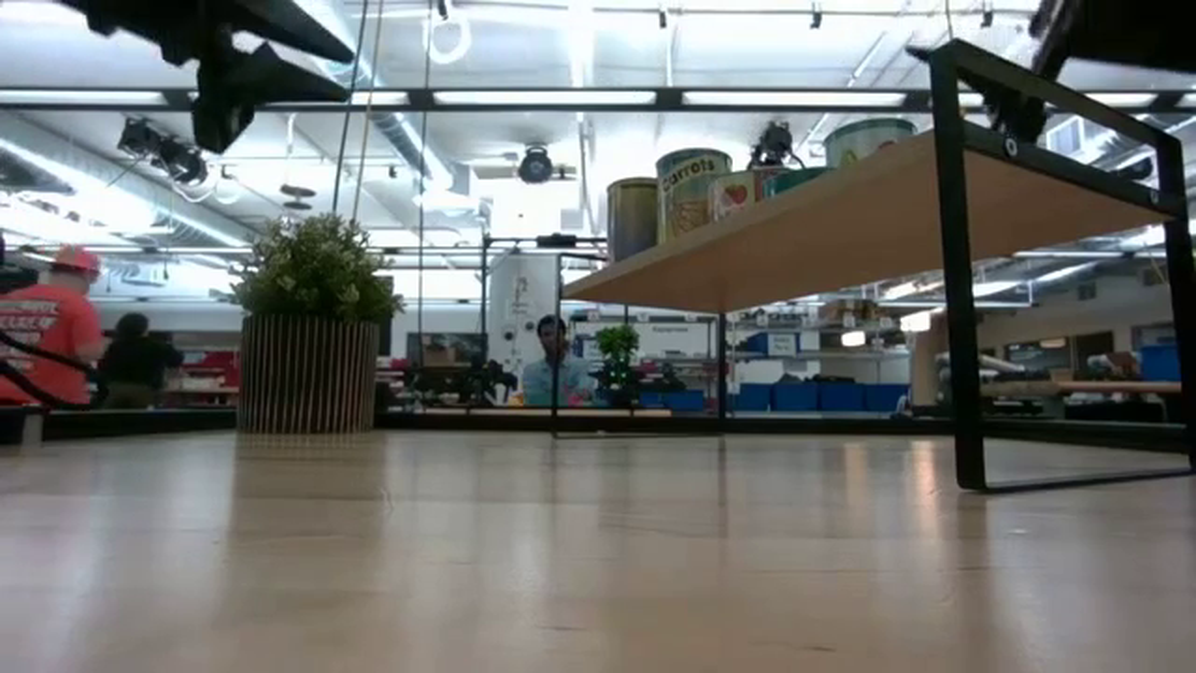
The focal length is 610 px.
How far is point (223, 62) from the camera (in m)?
0.405
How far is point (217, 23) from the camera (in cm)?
39.0
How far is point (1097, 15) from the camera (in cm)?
36.0
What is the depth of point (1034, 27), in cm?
44.3
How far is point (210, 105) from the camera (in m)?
0.437
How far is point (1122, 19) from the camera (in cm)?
35.6
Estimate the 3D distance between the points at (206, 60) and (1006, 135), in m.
0.529
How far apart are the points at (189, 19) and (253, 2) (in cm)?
6.3
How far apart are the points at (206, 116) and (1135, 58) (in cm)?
59.7
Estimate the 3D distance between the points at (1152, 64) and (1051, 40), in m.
0.057
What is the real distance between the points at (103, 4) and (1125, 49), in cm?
61.6
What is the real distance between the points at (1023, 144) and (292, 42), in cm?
47.6
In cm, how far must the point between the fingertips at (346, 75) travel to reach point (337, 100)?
1.8
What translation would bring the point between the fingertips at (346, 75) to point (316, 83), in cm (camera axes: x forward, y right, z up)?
0.7, -2.3, -0.2
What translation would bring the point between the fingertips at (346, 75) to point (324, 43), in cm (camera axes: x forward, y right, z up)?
-2.5, -0.4, 1.0
